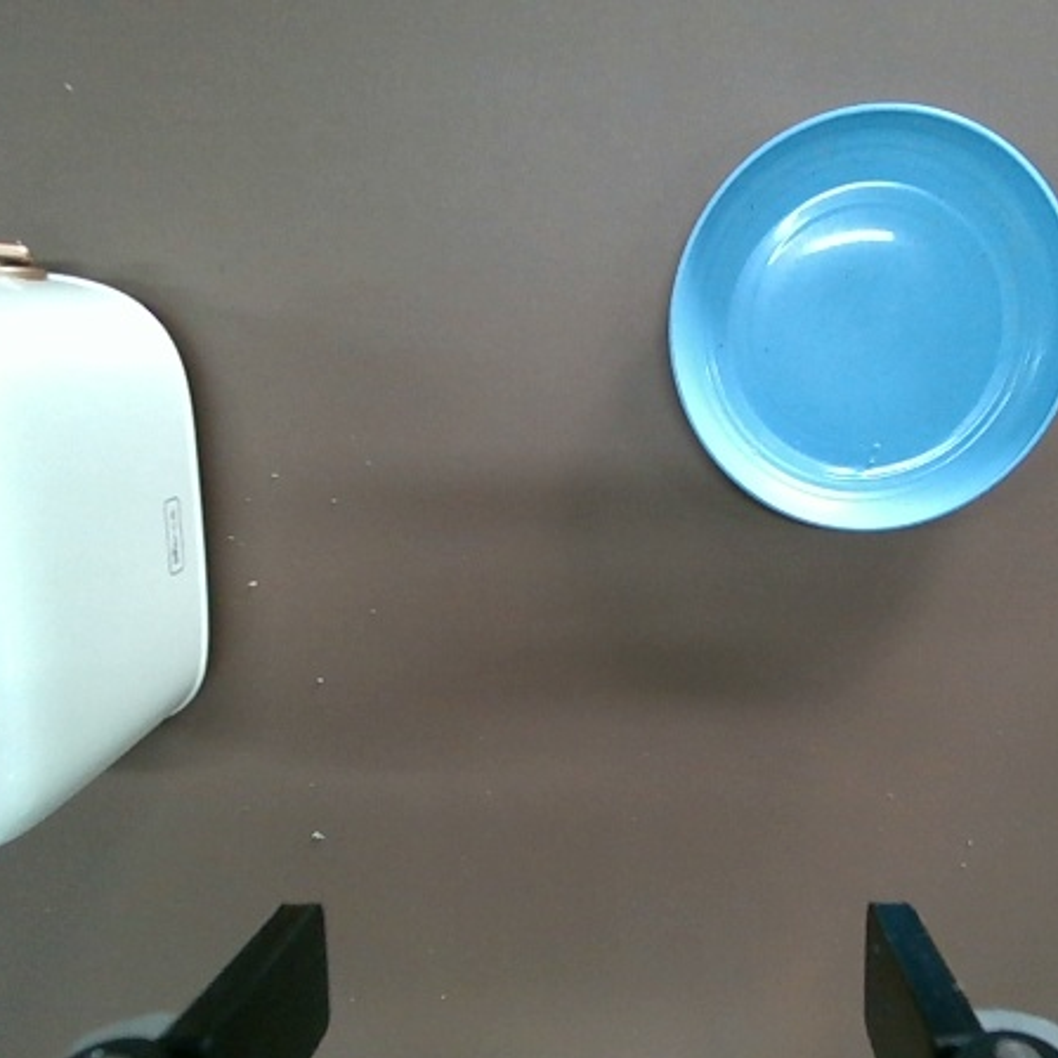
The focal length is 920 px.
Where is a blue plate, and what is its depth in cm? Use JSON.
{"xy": [877, 312], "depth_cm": 45.2}
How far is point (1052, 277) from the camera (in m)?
0.43
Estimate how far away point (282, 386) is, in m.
0.46
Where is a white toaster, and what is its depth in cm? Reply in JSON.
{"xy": [60, 567], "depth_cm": 35.7}
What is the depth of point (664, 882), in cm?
55.5
